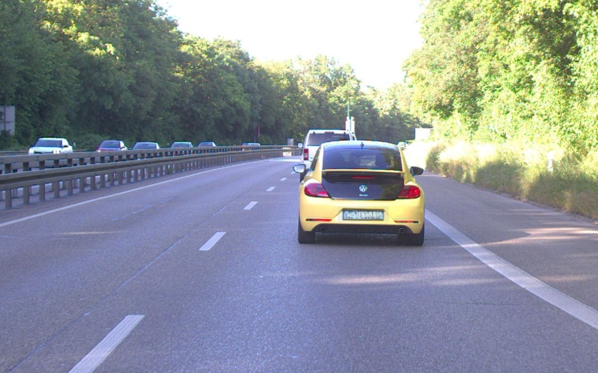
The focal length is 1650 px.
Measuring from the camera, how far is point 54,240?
22.2 metres

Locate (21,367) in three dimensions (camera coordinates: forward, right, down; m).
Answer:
(10.70, -1.79, 1.16)

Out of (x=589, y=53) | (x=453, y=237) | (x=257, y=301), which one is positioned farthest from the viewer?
(x=589, y=53)

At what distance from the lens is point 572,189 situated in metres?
36.7

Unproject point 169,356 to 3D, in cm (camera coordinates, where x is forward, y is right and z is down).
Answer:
(1132, -88, 116)

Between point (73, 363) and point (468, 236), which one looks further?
point (468, 236)

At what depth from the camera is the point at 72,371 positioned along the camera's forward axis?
10.5 meters

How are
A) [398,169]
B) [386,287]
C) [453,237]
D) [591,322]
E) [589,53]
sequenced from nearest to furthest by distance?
[591,322], [386,287], [398,169], [453,237], [589,53]

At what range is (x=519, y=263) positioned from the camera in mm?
19869

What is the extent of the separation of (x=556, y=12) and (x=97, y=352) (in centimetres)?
4424

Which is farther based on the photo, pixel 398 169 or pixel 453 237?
pixel 453 237

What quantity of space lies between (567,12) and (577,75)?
2291mm

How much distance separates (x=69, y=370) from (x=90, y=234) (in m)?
13.0

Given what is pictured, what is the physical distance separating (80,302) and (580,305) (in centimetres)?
456

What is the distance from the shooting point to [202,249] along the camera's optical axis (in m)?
21.3

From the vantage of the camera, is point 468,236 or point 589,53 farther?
point 589,53

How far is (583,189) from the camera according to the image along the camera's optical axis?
3518 cm

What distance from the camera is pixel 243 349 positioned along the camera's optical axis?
38.5 feet

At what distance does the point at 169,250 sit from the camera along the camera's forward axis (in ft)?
69.3

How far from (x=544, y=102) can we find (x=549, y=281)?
157ft

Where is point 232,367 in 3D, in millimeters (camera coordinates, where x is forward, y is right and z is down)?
(10762, -432, 1176)

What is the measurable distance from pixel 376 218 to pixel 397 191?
0.47 metres

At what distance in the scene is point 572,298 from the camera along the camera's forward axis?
15.7 meters
